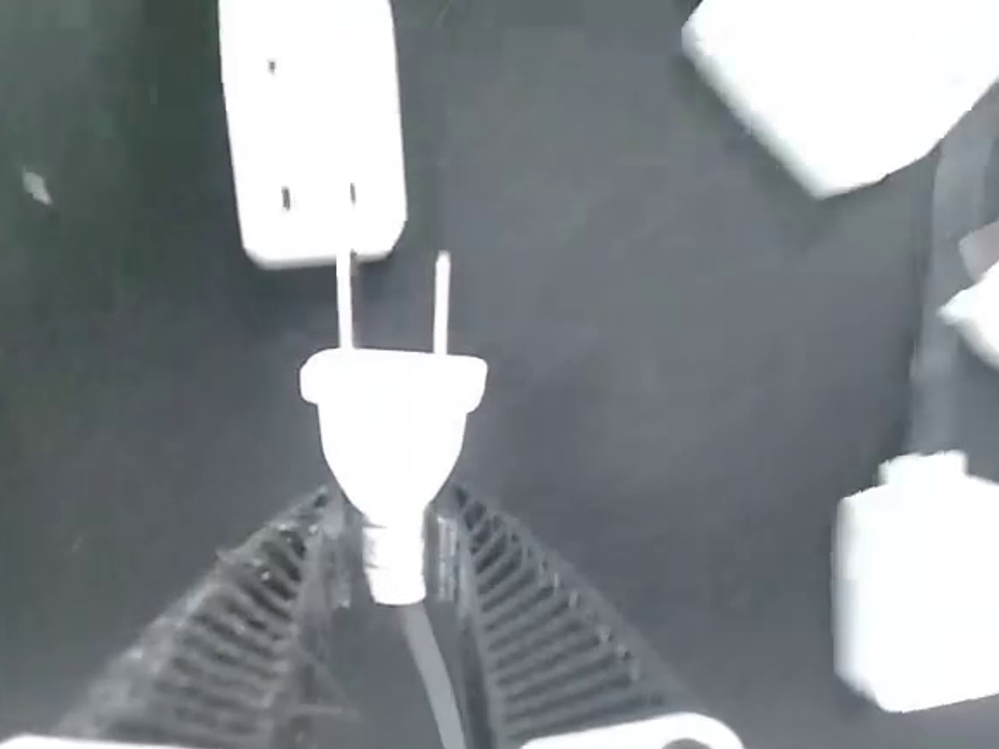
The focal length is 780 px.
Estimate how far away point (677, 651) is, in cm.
19.5
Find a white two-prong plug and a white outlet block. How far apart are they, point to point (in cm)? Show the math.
White two-prong plug: at (395, 406), depth ≈ 11.3 cm
White outlet block: at (306, 64), depth ≈ 14.5 cm
Gap in the image plane ≈ 6.5 cm
Depth gap = 14.5 - 11.3 = 3.2 cm
Straight-line distance = √(gap in the image plane² + depth gap²) = √(6.5² + 3.2²) = 7.2 cm
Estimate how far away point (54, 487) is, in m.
0.17
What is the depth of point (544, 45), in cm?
16.7
